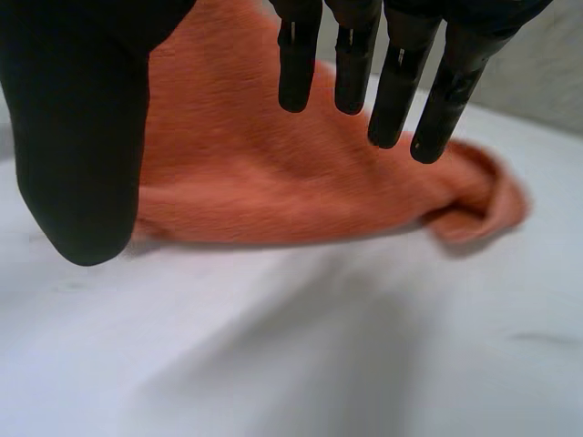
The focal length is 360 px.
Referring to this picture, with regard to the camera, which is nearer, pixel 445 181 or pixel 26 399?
pixel 26 399

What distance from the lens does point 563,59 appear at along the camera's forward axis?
54.3 cm

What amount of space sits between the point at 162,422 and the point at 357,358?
0.098m

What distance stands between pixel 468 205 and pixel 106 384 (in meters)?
0.279

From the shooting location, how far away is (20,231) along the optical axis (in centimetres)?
24.1

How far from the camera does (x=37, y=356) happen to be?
6.78 inches

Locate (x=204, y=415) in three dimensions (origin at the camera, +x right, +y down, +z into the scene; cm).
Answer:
(-3.7, 8.8, 15.6)

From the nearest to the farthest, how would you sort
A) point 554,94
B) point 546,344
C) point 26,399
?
1. point 26,399
2. point 546,344
3. point 554,94

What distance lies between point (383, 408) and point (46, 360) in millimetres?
162

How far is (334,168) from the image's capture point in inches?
11.18

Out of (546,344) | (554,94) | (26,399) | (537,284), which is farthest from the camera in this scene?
(554,94)

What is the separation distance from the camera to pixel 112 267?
0.222m

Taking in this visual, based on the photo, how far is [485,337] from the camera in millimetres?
208

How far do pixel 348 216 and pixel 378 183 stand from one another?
36mm

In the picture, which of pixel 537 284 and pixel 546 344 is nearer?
pixel 546 344

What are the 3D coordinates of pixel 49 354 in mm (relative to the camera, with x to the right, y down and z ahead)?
(-117, 68, 174)

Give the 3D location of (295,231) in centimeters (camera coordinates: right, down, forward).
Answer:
(0.5, 1.2, 26.0)

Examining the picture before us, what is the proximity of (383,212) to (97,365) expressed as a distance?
21.2cm

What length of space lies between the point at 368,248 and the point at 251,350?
119 millimetres

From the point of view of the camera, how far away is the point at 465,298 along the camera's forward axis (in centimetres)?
23.2

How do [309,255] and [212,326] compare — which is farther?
[309,255]

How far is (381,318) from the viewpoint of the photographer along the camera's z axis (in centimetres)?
21.1

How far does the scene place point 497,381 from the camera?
7.28 inches
